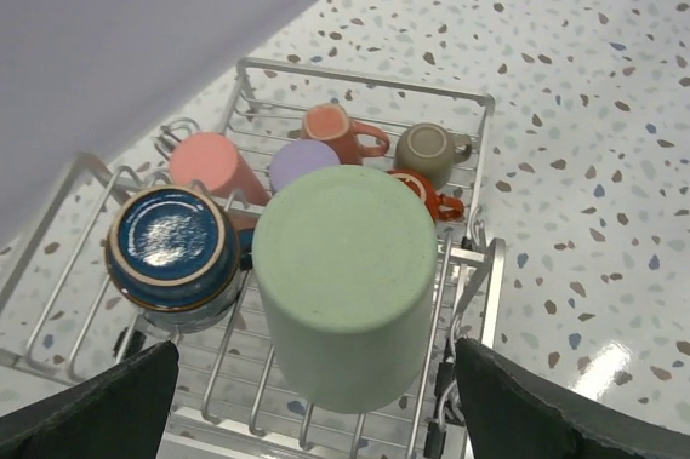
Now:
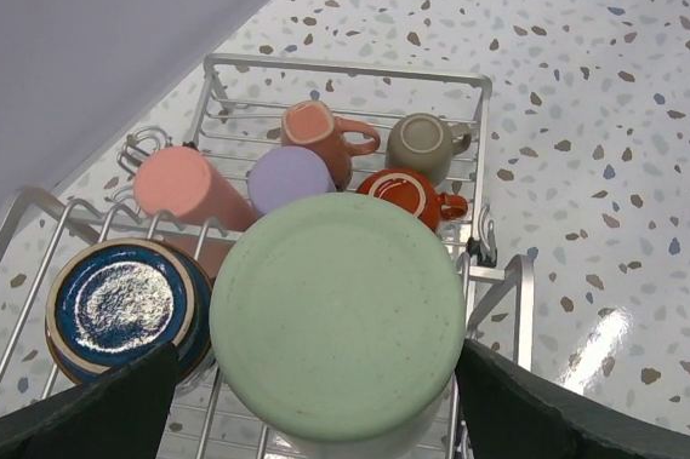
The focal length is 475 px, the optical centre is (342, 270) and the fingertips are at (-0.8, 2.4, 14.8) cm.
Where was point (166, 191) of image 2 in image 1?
[197, 170]
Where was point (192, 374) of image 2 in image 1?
[213, 305]
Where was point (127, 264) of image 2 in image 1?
[176, 204]
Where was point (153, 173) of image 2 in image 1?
[186, 154]
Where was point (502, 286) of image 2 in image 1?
[482, 269]
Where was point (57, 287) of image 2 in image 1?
[120, 216]
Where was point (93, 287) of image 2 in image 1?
[148, 218]
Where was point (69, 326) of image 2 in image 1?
[127, 245]
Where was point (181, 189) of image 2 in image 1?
[210, 169]
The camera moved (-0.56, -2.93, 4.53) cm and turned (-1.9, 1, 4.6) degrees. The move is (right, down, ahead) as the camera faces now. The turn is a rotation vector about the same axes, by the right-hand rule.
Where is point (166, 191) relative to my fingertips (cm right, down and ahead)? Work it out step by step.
Same point in image 1: (197, 170)
Lens distortion: small
Without the rotation = (197, 170) rotated by (1.9, -1, -4.6) degrees = (179, 165)
Shift in y = 165 − 191 = -26 px
Pixels from centre = 165 − 270 = -105 px
Depth = (focal length × move down − pixels from centre × move ahead) / shift = (475 × (-2.93) − (-105) × 4.53) / (-26) = (-1391.75 − (-475.65)) / (-26) = -916.1 / (-26) = 35.2 cm
Right of the camera = (x − centre x) × depth / focal length = (166 − 342) × 35.2 / 475 = -13.0 cm
Down from the camera = (y − centre y) × depth / focal length = (191 − 270) × 35.2 / 475 = -5.9 cm
From the fingertips = (right, down, depth) − fingertips = (-13.0, -5.9, 35.2) − (-0.8, 2.4, 14.8) = (-12.2, -8.3, 20.4) cm
Would the fingertips close on that exact spot? no
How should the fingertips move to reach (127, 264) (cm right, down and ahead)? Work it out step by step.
Same point in image 1: (176, 204)
Lens distortion: small
Without the rotation = (176, 204) rotated by (1.9, -1, -4.6) degrees = (160, 201)
Shift in y = 201 − 264 = -63 px
Pixels from centre = 201 − 270 = -69 px
Depth = (focal length × move down − pixels from centre × move ahead) / shift = (475 × (-2.93) − (-69) × 4.53) / (-63) = (-1391.75 − (-312.57)) / (-63) = -1079.18 / (-63) = 17.1 cm
Right of the camera = (x − centre x) × depth / focal length = (127 − 342) × 17.1 / 475 = -7.7 cm
Down from the camera = (y − centre y) × depth / focal length = (264 − 270) × 17.1 / 475 = -0.2 cm
From the fingertips = (right, down, depth) − fingertips = (-7.7, -0.2, 17.1) − (-0.8, 2.4, 14.8) = (-6.9, -2.6, 2.3) cm
Would the fingertips close on that exact spot? no
